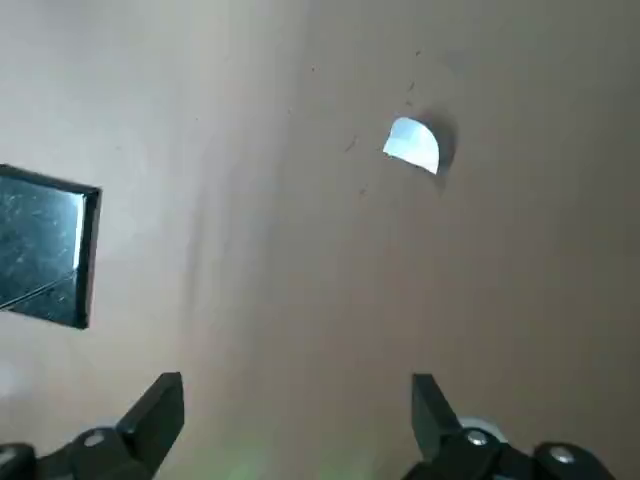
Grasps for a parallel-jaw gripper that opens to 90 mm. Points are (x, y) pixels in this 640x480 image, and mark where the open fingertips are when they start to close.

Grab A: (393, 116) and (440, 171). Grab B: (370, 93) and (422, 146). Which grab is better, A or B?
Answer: A

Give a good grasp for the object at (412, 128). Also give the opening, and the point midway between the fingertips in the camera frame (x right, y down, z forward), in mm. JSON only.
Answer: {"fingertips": [[393, 114], [443, 165]], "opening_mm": 85, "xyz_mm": [116, -121, 460]}

